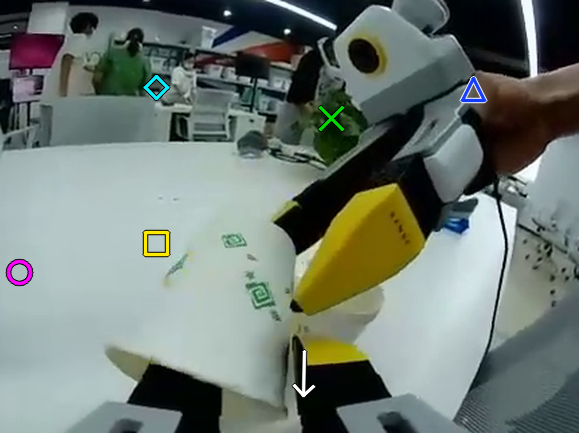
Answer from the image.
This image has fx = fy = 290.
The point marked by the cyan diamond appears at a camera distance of 430 cm.
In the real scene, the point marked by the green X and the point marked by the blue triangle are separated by 72 cm, point to point.
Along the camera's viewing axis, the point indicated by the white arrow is 7 cm out.
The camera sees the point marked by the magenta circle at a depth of 24 cm.
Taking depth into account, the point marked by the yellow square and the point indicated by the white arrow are 39 cm apart.
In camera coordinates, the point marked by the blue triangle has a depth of 13 cm.
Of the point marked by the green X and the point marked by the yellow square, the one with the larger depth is the point marked by the green X.
